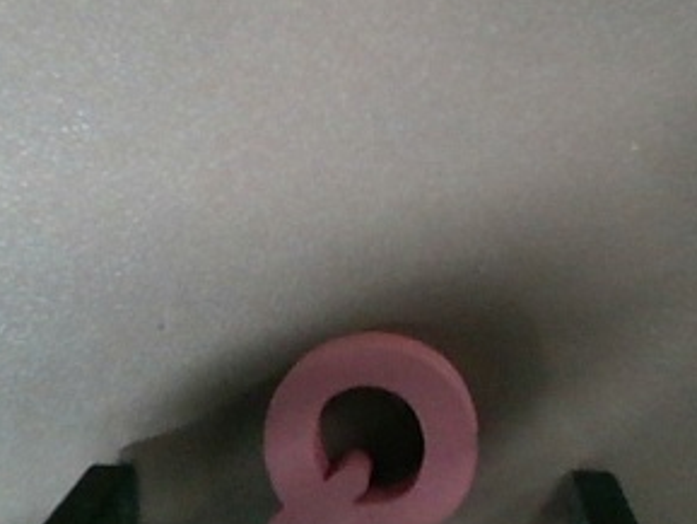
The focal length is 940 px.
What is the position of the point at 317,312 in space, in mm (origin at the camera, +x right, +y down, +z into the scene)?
(-5, 8, 149)

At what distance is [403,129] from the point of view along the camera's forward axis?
0.14 meters

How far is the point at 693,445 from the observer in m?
0.15

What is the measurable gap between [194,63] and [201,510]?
7.3 centimetres

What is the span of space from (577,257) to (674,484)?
0.132ft

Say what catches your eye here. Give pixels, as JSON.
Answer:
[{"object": "pink-red ring-shaped letter", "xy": [372, 438]}]

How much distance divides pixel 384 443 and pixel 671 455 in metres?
0.04

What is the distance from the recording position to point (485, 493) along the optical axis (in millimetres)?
153

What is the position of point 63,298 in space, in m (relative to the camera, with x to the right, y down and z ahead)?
(-0.045, 0.005, 0.153)

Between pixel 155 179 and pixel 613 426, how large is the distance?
3.21 inches

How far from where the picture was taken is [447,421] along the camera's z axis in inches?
5.64

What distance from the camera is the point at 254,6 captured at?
13.9cm

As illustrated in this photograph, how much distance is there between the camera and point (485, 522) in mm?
154

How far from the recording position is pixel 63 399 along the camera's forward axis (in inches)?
6.18

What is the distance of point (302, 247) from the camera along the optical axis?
0.481 ft
